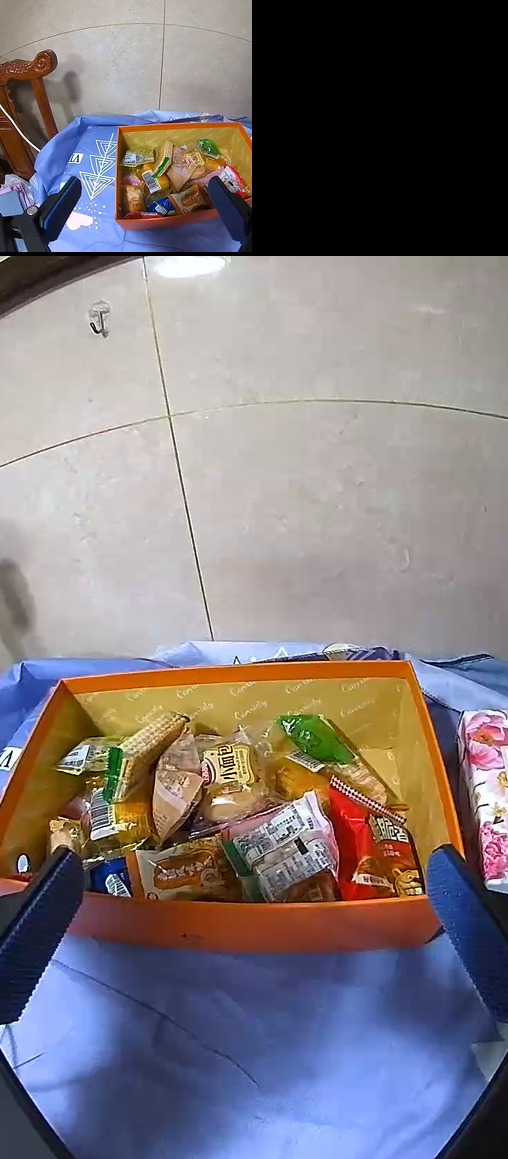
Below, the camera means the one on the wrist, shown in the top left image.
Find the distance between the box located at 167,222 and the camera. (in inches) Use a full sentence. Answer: From the viewpoint of this photo, the box located at 167,222 is 9.2 in away.
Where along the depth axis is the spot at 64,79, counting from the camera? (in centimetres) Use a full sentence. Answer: The camera is separated from the spot at 64,79 by 48.5 cm.
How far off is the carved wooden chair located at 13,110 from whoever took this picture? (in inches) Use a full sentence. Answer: In camera coordinates, the carved wooden chair located at 13,110 has a depth of 16.8 in.
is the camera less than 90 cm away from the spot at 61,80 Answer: yes
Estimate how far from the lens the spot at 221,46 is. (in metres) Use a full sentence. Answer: The camera is separated from the spot at 221,46 by 0.327 m.
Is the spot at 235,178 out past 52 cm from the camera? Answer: no
